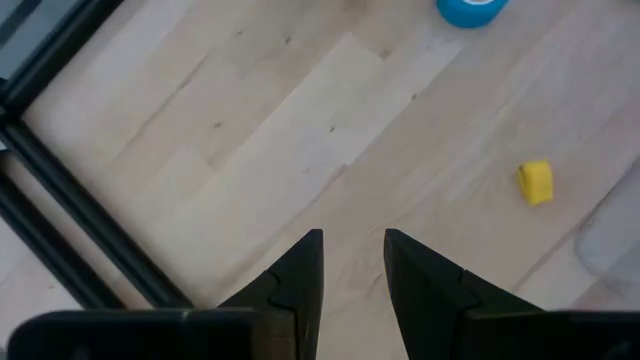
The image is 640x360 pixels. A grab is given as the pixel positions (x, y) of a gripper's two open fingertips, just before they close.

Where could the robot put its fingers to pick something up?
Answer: [[507, 187], [553, 177]]

